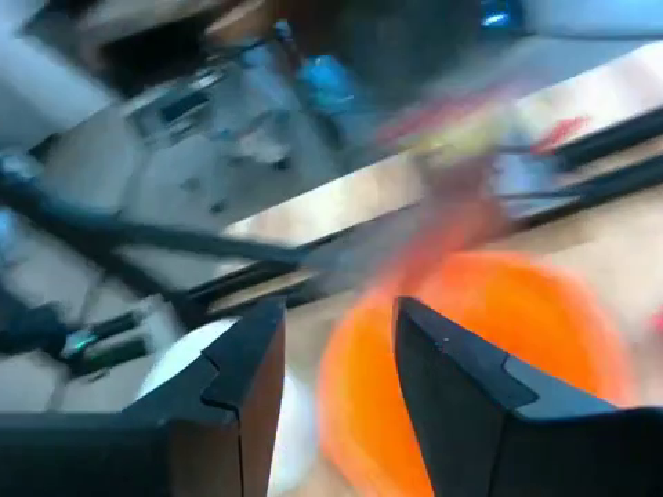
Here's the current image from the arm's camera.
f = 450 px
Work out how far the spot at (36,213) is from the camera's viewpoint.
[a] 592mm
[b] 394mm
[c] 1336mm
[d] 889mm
b
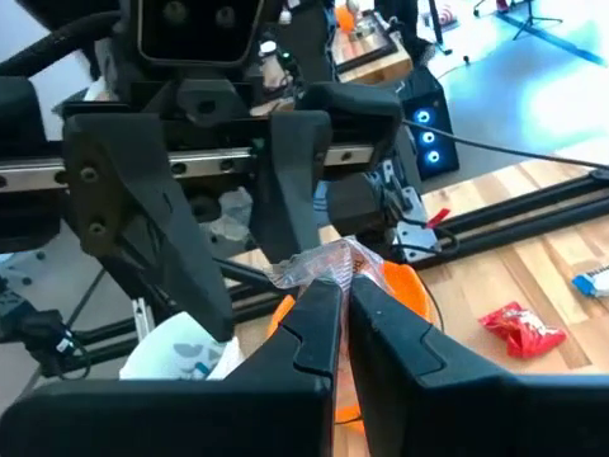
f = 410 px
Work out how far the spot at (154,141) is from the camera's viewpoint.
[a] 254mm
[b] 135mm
b
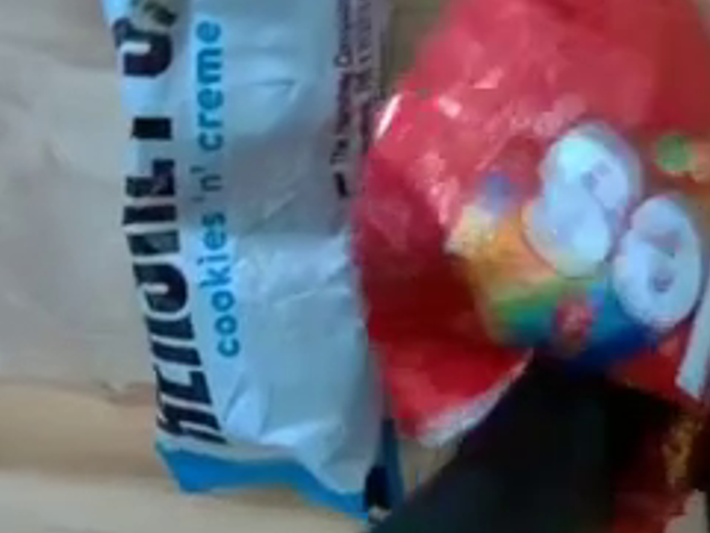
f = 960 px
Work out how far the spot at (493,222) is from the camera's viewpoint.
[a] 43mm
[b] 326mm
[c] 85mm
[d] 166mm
c
